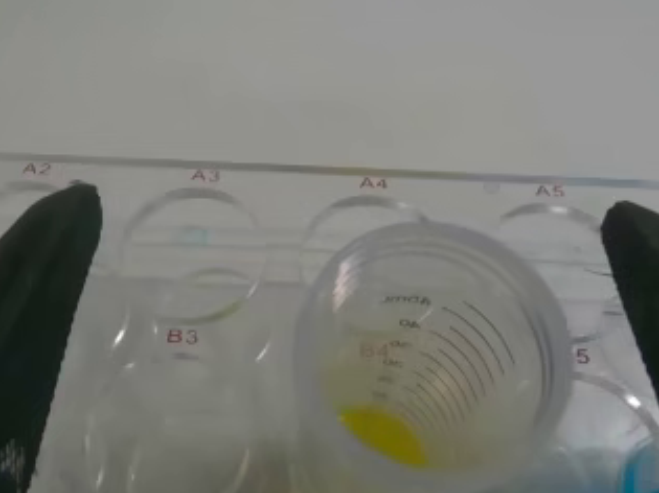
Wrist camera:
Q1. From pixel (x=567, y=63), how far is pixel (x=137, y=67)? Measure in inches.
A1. Around 6.5 inches

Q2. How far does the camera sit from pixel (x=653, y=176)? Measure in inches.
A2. Around 9.4 inches

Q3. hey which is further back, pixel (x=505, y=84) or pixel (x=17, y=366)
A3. Pixel (x=505, y=84)

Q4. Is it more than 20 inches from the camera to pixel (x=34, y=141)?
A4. No

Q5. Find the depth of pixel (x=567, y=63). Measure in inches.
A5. Around 10.4 inches

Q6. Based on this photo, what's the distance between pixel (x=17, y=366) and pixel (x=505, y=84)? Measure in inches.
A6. Around 8.5 inches

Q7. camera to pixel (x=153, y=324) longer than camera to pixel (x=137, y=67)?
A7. No

